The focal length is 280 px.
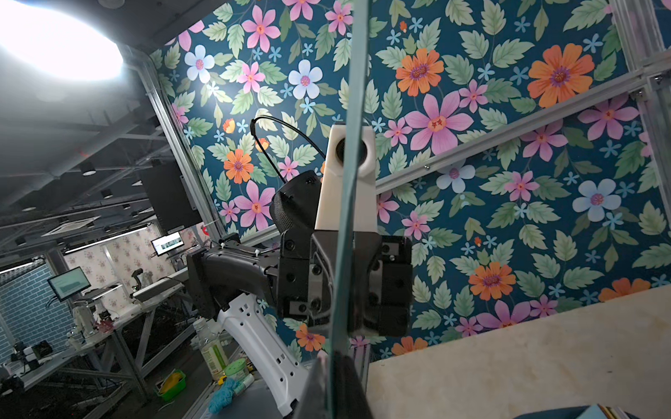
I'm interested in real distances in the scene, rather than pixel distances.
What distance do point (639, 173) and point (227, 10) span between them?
38.10 inches

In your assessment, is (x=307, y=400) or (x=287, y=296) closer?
(x=307, y=400)

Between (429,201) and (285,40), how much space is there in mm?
492

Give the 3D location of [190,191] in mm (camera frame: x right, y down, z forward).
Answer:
(-438, -50, 816)

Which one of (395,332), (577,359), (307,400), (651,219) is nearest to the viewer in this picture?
(307,400)

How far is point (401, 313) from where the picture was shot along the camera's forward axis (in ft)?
0.644

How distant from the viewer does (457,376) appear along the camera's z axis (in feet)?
1.891

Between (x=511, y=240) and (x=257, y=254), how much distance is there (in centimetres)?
59.0

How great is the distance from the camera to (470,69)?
0.615 metres

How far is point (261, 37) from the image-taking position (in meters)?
0.661

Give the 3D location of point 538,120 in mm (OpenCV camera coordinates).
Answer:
(418, -172, 601)

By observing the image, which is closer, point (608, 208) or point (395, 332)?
point (395, 332)

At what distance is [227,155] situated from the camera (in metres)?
0.738

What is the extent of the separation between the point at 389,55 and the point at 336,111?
0.159 m

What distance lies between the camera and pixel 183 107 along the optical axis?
2.405ft

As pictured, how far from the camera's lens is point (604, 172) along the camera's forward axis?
61.8cm

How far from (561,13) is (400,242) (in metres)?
0.662

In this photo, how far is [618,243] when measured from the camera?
630 mm

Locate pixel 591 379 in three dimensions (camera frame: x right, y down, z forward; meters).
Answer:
(0.415, 0.259, 0.469)

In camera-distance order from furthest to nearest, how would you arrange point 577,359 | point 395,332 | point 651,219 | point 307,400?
point 651,219, point 577,359, point 395,332, point 307,400

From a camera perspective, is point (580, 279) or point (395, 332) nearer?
point (395, 332)

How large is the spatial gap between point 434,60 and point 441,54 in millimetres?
16

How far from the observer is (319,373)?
84 mm
